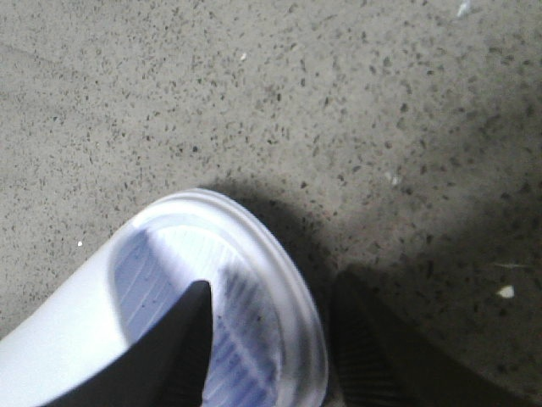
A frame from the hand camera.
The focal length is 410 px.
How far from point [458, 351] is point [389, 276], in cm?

~2.5 centimeters.

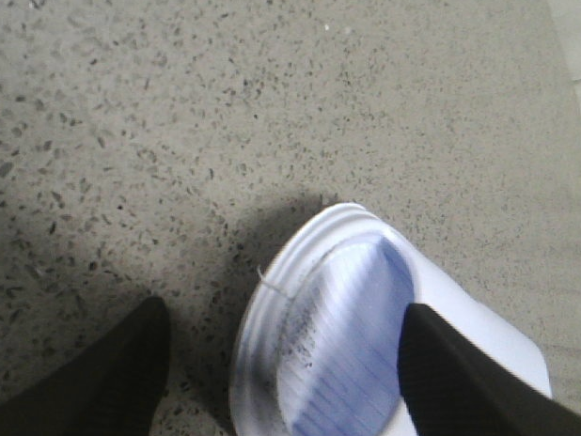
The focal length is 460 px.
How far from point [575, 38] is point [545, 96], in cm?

~8.8 centimeters.

